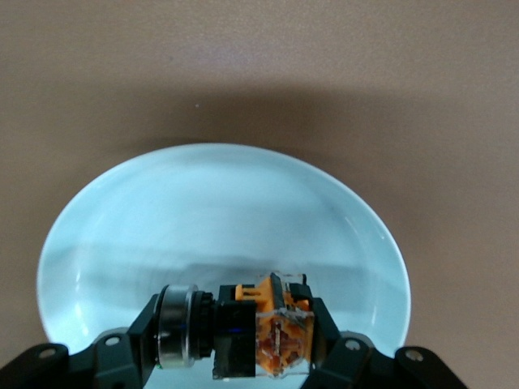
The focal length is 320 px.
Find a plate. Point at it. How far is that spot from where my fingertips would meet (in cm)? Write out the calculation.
Where the fingertips would meet: at (240, 309), depth ≈ 16.4 cm
Plate: at (208, 215), depth ≈ 15.6 cm
Ahead = object depth − fingertip depth = 15.6 − 16.4 = -0.8 cm
Right of the fingertips ≈ -1.6 cm
Down from the fingertips ≈ -5.0 cm
Total distance = √(ahead² + right² + down²) = √((-0.8)² + (-1.6)² + (-5.0)²) = 5.3 cm
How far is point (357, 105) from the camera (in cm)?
13.9
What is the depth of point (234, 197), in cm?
15.2
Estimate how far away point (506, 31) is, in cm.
12.8
